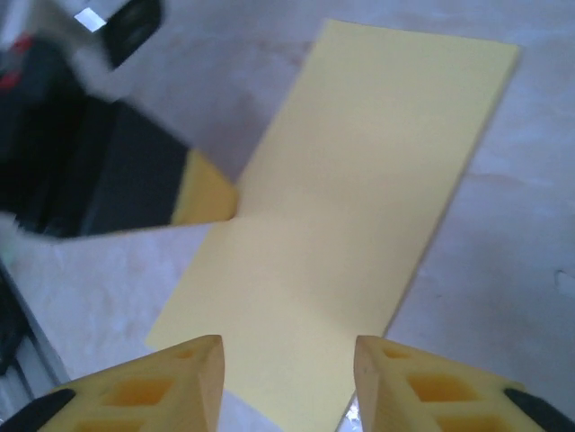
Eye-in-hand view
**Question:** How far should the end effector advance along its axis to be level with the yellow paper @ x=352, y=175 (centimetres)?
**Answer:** 10.2

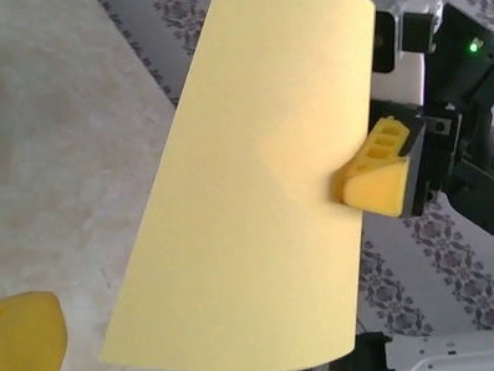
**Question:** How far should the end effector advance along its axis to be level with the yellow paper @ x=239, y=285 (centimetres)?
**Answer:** 9.7

